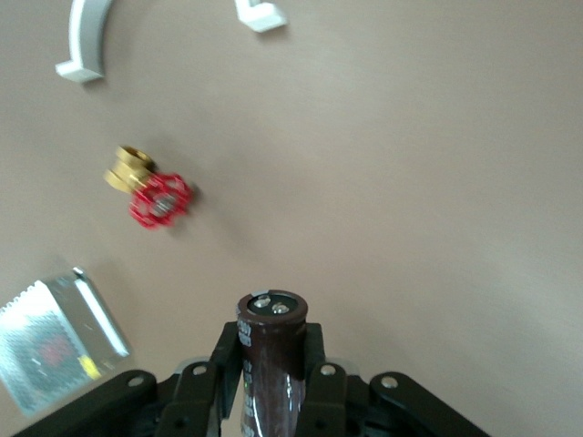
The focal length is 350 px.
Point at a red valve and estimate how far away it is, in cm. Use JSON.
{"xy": [165, 198], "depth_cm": 27.8}
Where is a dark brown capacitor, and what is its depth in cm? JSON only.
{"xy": [270, 316], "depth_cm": 14.0}
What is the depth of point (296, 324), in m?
0.141
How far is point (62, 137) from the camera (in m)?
0.338
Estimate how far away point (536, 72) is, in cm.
23.9
